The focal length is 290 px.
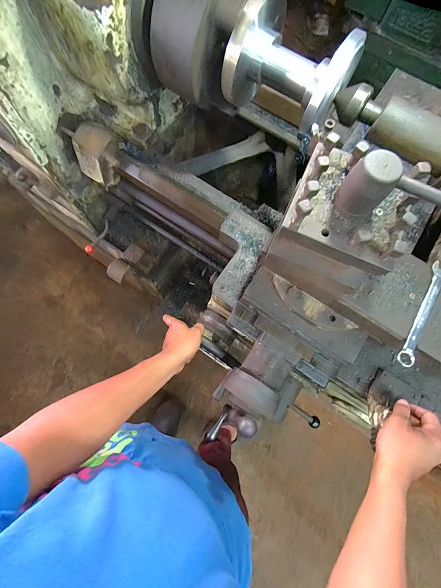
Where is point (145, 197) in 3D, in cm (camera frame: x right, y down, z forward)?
(-21.7, -27.9, 83.6)

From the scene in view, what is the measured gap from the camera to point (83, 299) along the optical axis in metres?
1.433

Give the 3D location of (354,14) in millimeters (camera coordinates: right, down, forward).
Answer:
(677, -1422, 1466)

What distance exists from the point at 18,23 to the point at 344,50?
0.532m

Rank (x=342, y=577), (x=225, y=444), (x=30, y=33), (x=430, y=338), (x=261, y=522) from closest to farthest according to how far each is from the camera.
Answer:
1. (x=342, y=577)
2. (x=430, y=338)
3. (x=30, y=33)
4. (x=225, y=444)
5. (x=261, y=522)

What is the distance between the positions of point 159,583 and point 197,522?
131mm

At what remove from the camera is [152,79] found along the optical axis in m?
0.584

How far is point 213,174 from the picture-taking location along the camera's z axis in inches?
32.30

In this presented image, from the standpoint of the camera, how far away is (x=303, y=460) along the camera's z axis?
1354 mm

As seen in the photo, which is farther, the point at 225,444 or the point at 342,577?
the point at 225,444

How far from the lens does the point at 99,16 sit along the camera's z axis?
42.8cm

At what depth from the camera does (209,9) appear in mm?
419

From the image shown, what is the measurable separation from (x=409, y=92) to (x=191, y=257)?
40.10 inches

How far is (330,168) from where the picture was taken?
0.381 meters

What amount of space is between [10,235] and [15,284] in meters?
0.266

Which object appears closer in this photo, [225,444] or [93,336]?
[225,444]

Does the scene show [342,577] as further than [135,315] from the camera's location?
No

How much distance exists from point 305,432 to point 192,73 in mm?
1407

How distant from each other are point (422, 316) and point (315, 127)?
13.31 inches

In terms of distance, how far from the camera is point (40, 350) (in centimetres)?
142.9

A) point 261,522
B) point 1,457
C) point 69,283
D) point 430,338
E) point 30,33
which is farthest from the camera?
point 69,283

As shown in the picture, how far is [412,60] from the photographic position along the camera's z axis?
1.453 metres

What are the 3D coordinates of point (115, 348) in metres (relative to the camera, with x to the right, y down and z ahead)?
(-0.522, 0.270, 1.458)
